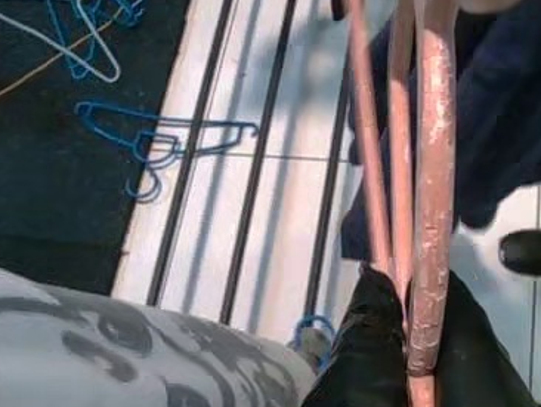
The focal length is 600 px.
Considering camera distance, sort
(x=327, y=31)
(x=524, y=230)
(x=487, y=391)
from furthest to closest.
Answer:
1. (x=327, y=31)
2. (x=524, y=230)
3. (x=487, y=391)

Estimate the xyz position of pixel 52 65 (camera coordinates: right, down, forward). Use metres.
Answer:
(-0.385, -0.244, 1.119)

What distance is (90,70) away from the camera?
1.098 metres

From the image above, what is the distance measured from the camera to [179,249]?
0.938 metres

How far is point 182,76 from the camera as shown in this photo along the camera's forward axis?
1.071 metres

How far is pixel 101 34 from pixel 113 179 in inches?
11.79

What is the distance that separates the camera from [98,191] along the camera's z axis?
3.271ft

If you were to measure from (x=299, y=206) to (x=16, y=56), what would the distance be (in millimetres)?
604

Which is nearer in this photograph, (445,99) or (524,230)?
(445,99)

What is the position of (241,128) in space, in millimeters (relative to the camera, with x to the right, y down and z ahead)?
(-46, -125, 1013)

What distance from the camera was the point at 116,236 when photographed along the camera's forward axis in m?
0.961

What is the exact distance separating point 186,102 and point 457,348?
3.302ft

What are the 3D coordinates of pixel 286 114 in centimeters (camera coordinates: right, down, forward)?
(2.8, -14.8, 101.0)

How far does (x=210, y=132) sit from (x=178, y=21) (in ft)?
0.800

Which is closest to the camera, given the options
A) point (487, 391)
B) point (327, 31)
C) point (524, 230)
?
point (487, 391)

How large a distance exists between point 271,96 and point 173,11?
265 mm

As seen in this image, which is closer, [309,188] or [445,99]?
[445,99]

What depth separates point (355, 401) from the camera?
0.064m

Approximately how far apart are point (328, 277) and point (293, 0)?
1.726 ft

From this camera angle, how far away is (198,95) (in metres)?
1.048

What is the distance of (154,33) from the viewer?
1112 millimetres

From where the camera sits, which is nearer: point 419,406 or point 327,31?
point 419,406

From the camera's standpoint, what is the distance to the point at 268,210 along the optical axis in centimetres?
94.1
